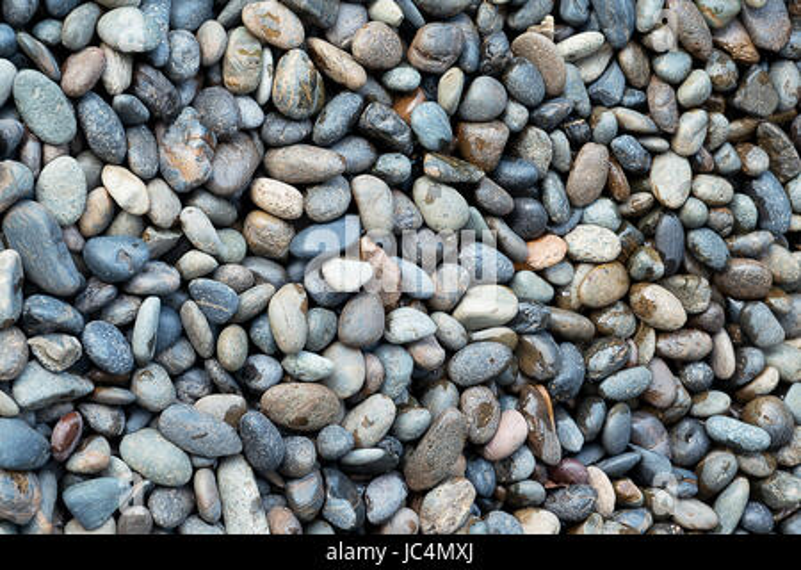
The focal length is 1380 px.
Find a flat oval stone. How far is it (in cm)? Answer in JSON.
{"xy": [198, 431], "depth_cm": 79.0}
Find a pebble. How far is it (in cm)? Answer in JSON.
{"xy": [155, 458], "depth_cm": 78.4}
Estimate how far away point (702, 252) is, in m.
0.939
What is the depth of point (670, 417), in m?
0.932
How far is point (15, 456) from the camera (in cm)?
74.2
